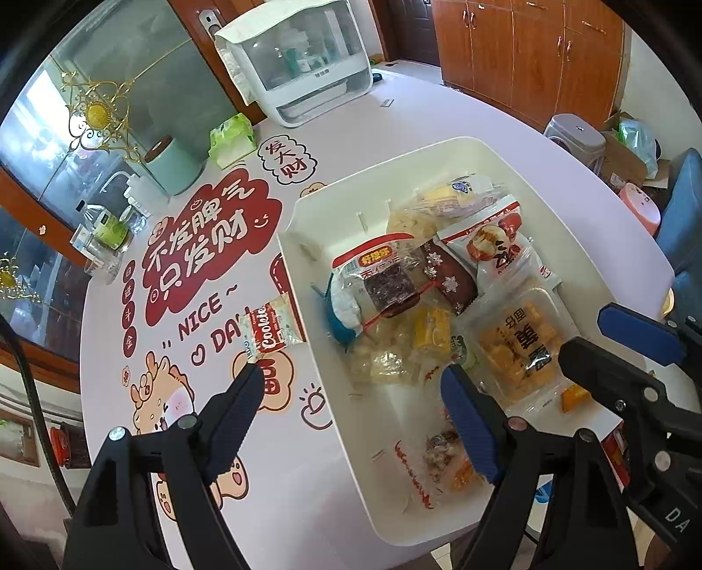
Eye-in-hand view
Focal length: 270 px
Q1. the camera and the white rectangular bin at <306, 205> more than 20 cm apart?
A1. yes

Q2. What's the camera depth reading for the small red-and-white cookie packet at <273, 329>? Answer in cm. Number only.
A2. 29.0

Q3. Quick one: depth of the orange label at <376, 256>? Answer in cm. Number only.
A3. 24.6

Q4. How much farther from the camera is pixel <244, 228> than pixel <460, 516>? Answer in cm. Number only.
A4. 27.0

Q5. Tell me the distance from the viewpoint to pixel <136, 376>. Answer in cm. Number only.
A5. 34.3

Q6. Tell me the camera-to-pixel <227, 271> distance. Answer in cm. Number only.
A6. 36.8

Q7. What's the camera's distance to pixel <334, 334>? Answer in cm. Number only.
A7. 25.2

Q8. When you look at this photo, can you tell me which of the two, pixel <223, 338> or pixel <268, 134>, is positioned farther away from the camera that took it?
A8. pixel <268, 134>

